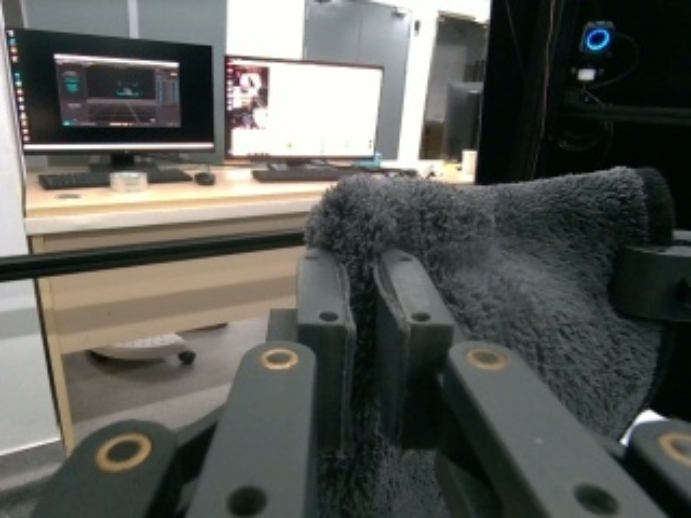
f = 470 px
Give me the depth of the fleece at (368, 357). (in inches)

3.9 in.

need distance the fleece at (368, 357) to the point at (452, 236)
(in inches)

2.0 in.

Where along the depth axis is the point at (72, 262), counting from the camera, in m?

0.856 m.

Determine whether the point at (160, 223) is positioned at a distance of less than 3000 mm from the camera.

Yes.

